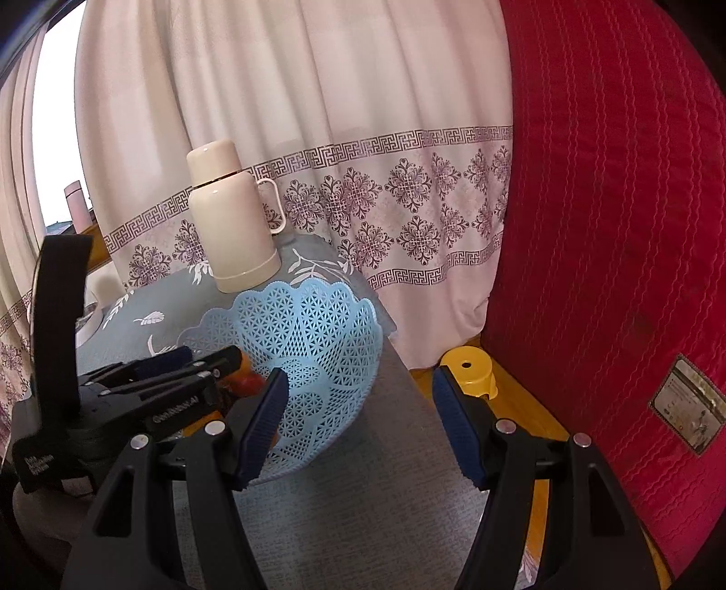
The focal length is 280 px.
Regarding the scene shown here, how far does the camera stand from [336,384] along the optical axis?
225mm

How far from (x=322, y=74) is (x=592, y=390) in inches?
45.45

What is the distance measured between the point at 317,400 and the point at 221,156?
0.37m

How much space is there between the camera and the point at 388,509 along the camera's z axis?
0.419 feet

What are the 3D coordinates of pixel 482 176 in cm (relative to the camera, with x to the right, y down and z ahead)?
(37.3, -37.6, 74.1)

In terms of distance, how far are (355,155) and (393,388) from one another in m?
0.63

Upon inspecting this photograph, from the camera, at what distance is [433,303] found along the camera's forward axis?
2.934ft

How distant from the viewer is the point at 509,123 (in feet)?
2.37

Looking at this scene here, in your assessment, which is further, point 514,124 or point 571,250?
point 514,124

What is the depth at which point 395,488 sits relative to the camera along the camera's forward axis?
14.0 cm

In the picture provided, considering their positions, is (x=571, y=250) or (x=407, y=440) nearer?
(x=407, y=440)

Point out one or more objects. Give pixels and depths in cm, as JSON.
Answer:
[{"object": "basket", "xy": [318, 336], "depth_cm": 26.9}, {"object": "yellow stool", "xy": [468, 370], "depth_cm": 91.5}]

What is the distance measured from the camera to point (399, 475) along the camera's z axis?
5.83 inches

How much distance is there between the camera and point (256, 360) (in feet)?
0.89

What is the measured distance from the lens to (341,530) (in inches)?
4.71

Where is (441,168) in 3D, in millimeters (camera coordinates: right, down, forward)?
(235, -380, 726)

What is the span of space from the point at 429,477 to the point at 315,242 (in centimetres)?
49.0

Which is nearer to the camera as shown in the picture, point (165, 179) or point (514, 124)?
point (165, 179)
